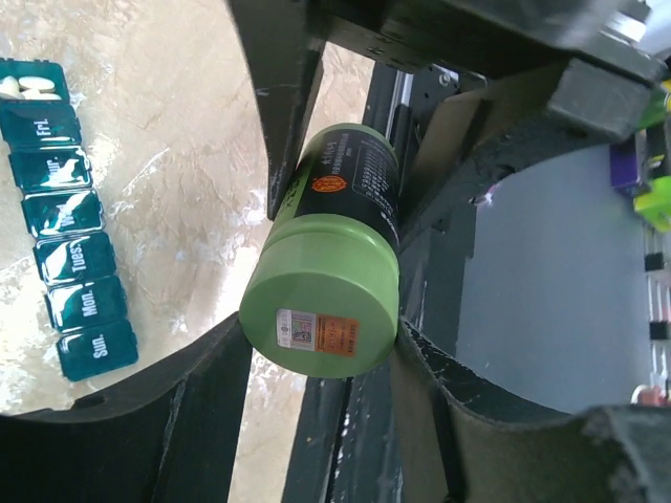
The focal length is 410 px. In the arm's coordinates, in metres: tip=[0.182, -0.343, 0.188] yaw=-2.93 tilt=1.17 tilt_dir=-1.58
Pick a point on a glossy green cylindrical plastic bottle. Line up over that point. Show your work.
Glossy green cylindrical plastic bottle: at (346, 200)
Where the gripper would land: (319, 322)
Gap right in the image ≈ -0.001 m
Gap up in the image ≈ 0.039 m
Image right, in the arm's axes = (cos(yaw), sin(yaw)) = (cos(-2.93), sin(-2.93)) = (-0.978, -0.210)
Image up, in the arm's axes = (-sin(yaw), cos(yaw)) = (0.210, -0.978)
Move = gap right * image right + gap up * image up = -0.001 * (-0.978, -0.210) + 0.039 * (0.210, -0.978) = (0.009, -0.038) m
New position = tip + move = (0.182, -0.343) + (0.009, -0.038) = (0.191, -0.381) m
Distance to move = sqrt(0.009^2 + (-0.038)^2) = 0.039 m
Lined up before moving (within 0.02 m)? 0.039 >= 0.02, so no
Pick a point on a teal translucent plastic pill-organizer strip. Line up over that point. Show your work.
Teal translucent plastic pill-organizer strip: at (68, 263)
Where the gripper would land: (319, 322)
Gap right in the image ≈ -0.096 m
Gap up in the image ≈ 0.043 m
Image right, in the arm's axes = (cos(yaw), sin(yaw)) = (cos(-2.93), sin(-2.93)) = (-0.978, -0.210)
Image up, in the arm's axes = (-sin(yaw), cos(yaw)) = (0.210, -0.978)
Move = gap right * image right + gap up * image up = -0.096 * (-0.978, -0.210) + 0.043 * (0.210, -0.978) = (0.103, -0.022) m
New position = tip + move = (0.182, -0.343) + (0.103, -0.022) = (0.285, -0.365) m
Distance to move = sqrt(0.103^2 + (-0.022)^2) = 0.105 m
Lined up before moving (within 0.02 m)? 0.105 >= 0.02, so no
